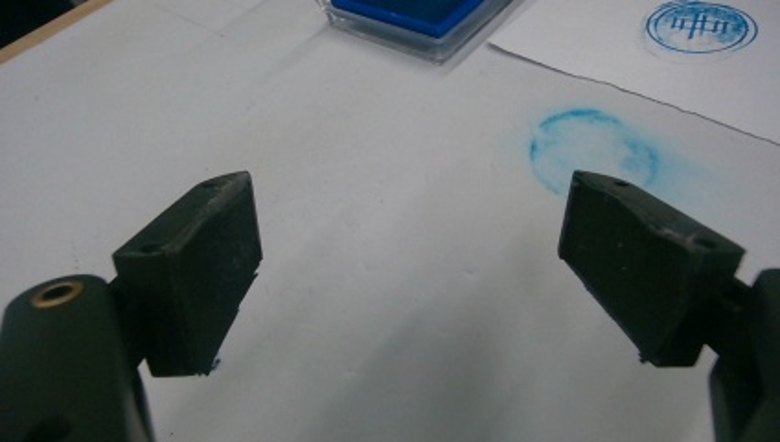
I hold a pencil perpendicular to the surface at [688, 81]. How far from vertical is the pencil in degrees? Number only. 1
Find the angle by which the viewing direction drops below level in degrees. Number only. 54
